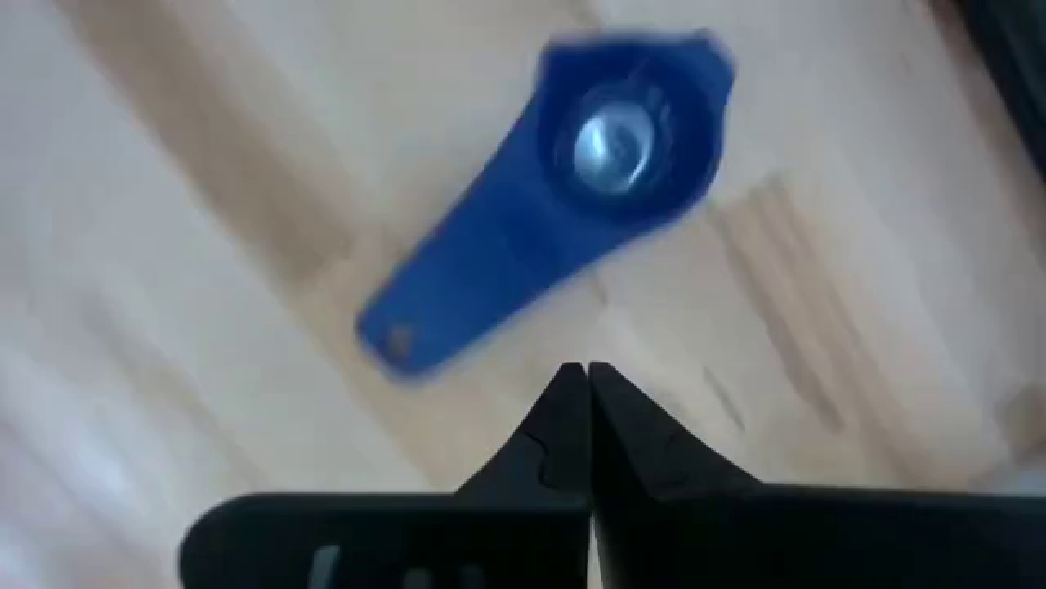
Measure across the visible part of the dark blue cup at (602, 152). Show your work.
Real size ~ 11.6 cm
Edge pixels: (467, 346), (686, 34)
Size in pixels = sqrt((686 - 467)**2 + (346 - 34)**2) = 381 px
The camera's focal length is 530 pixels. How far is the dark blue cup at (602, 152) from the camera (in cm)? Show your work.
Distance from the camera = focal length * real size / size in pixels = 530 * 11.6 / 381 = 16.1 cm
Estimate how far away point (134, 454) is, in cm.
17.4
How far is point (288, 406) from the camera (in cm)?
17.3
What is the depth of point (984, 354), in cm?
17.9
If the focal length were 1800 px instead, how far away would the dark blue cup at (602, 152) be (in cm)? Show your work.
Distance from the camera = focal length * real size / size in pixels = 1800 * 11.6 / 381 = 54.8 cm
